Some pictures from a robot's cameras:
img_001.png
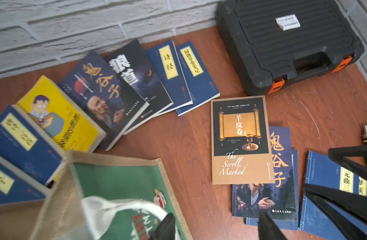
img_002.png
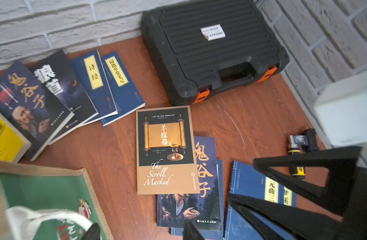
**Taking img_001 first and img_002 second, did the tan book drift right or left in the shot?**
Left

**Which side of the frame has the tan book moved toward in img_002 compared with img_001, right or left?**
Left

